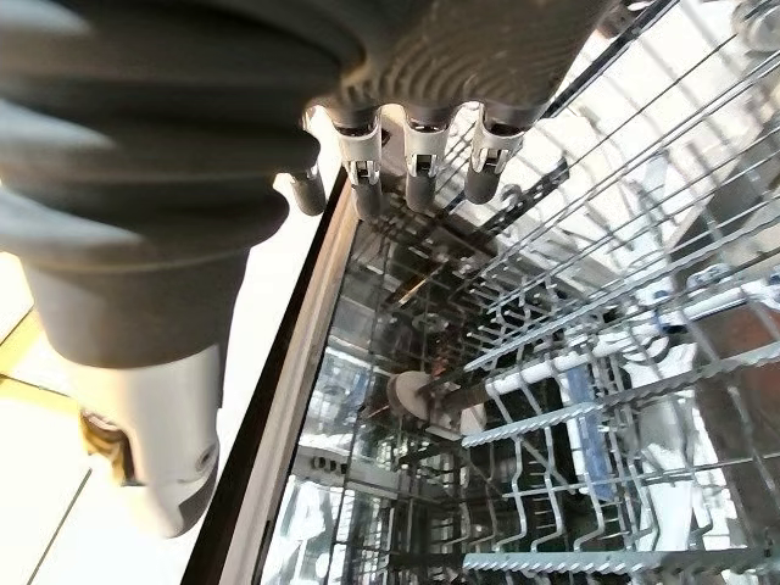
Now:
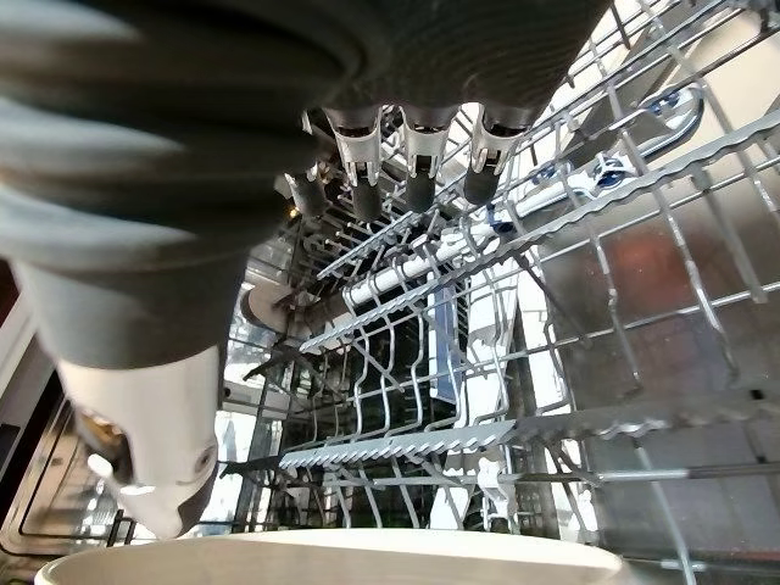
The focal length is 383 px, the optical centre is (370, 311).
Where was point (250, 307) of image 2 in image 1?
[396, 394]
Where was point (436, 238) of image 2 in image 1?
[594, 336]
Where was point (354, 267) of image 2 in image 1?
[494, 358]
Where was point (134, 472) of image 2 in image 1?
on the gripper
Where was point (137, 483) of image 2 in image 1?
on the gripper
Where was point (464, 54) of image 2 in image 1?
on the gripper
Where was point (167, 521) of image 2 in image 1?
on the gripper
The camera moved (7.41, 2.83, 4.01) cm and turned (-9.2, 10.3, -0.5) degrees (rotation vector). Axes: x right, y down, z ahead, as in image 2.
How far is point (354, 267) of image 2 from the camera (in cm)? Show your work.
Same point in image 1: (494, 358)
Lens distortion: small
Corrected for the turn = (494, 358) rotated by (9.2, -10.3, 0.5) degrees = (421, 296)
Parallax in x = 421 - 354 = 67 px
Pixels from centre = 421 - 370 = 51 px
Depth = (focal length * move right - pixels from centre * move ahead) / parallax = (383 * 7.41 - 51 * 4.01) / 67 = (2838.03 - 204.51) / 67 = 2633.52 / 67 = 39.3 cm
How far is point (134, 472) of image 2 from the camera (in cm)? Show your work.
Same point in image 1: it moves with the camera, so can't triangulate
Depth: about 8.0 cm
